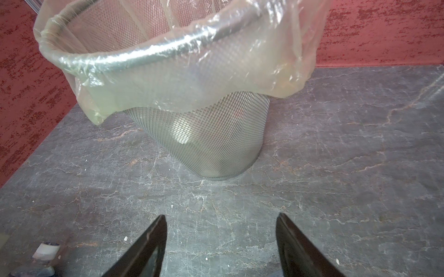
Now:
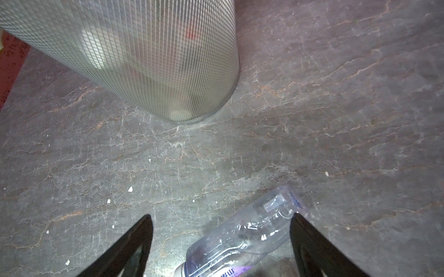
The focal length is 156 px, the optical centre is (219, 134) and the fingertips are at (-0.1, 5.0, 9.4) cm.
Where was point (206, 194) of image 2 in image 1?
[220, 255]
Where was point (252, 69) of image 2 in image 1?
[273, 144]
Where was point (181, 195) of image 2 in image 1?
[195, 249]
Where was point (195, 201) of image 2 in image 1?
[208, 260]
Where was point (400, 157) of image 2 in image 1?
[409, 261]
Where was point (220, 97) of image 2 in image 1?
[244, 163]
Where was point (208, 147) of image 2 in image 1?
[227, 207]
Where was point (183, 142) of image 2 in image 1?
[205, 196]
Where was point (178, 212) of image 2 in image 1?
[190, 267]
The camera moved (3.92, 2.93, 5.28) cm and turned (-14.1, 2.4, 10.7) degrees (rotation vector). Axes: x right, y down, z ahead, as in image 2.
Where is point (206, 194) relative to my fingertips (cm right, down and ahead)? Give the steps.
Same point in image 1: (220, 255)
Lens distortion: small, but non-square pixels can throw off triangulation
Depth by eye ≈ 25.2 cm
Right of the camera ≈ -2.0 cm
Down from the camera ≈ 9.2 cm
From the fingertips = (right, down, depth) - fingertips = (-2.0, 9.2, 25.2) - (-0.1, 5.0, 9.4) = (-1.9, 4.2, 15.8) cm
Between the fingers? no
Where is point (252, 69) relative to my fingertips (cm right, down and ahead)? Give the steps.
Same point in image 1: (273, 144)
Lens distortion: small, but non-square pixels can throw off triangulation
Depth by eye ≈ 29.6 cm
Right of the camera ≈ 6.4 cm
Down from the camera ≈ -11.5 cm
From the fingertips = (right, down, depth) - fingertips = (6.4, -11.5, 29.6) - (-0.1, 5.0, 9.4) = (6.5, -16.5, 20.2) cm
Between the fingers? no
